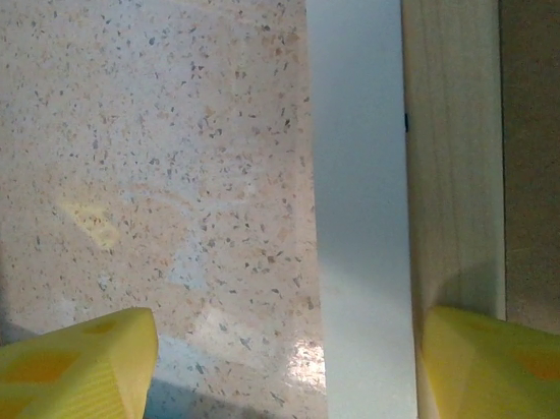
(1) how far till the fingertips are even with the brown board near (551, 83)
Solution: approximately 2.8 cm
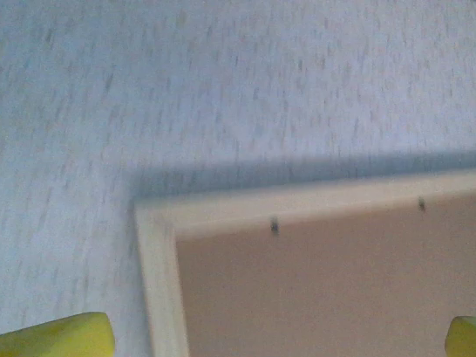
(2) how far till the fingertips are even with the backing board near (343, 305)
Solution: approximately 12.2 cm
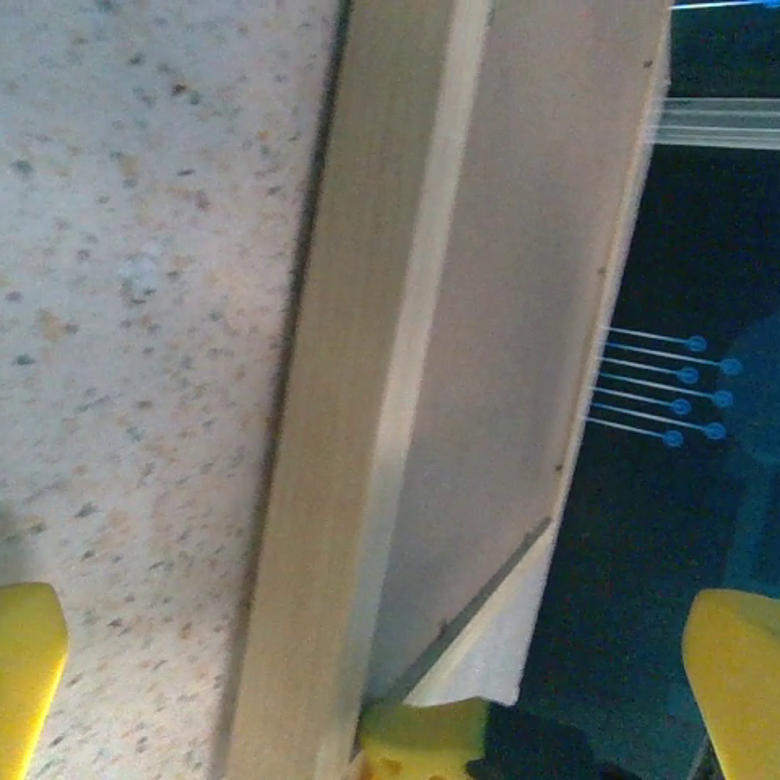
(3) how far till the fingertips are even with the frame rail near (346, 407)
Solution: approximately 5.5 cm
